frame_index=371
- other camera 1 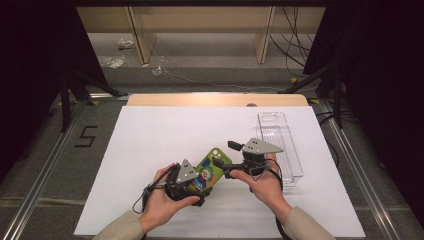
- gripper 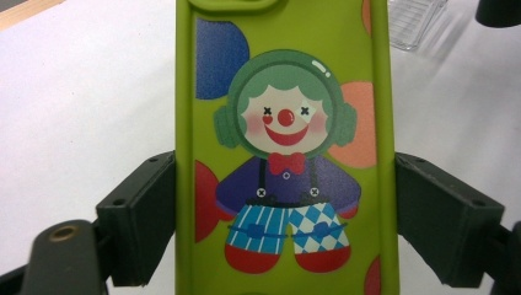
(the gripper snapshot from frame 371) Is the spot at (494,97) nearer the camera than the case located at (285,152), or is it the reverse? the case located at (285,152)
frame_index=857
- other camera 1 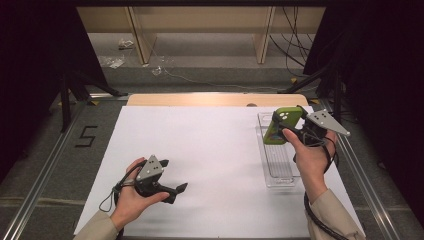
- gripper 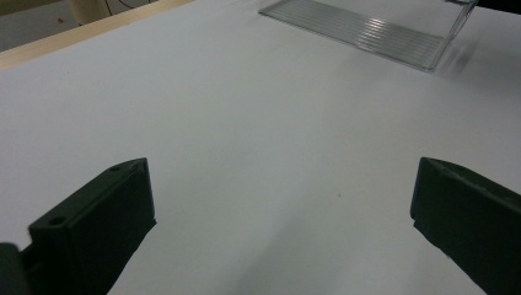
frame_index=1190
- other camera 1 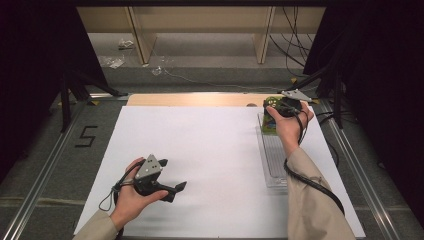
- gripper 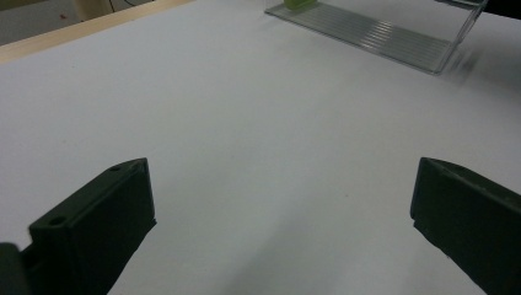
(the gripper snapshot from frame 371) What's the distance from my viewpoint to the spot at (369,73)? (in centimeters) 8.7 cm
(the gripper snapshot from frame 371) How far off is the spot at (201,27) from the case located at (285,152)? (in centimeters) 4.9 cm
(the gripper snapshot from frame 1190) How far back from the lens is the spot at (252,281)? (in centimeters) 15.1 cm
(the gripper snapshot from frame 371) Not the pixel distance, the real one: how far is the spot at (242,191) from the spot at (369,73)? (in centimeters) 5.6 cm
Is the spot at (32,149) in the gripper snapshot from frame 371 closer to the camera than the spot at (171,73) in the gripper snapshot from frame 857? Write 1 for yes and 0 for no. 1
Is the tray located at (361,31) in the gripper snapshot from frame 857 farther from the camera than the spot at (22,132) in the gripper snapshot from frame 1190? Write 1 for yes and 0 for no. 1
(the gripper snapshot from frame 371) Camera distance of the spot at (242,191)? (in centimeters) 8.5 cm
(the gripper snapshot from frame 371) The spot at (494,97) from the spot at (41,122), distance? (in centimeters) 36.5 cm
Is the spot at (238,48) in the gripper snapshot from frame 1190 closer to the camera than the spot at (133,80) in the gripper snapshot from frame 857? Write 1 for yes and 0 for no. 0
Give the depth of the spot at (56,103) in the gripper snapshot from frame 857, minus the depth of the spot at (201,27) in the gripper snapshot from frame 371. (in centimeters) 16.1 cm
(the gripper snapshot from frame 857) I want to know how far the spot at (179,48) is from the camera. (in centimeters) 32.2 cm
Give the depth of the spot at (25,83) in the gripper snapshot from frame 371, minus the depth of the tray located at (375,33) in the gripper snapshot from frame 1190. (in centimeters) -12.9 cm
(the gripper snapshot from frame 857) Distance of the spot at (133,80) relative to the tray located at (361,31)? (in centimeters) 29.9 cm
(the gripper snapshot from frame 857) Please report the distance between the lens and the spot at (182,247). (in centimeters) 16.5 cm
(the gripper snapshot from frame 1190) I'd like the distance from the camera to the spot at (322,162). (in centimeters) 21.3 cm
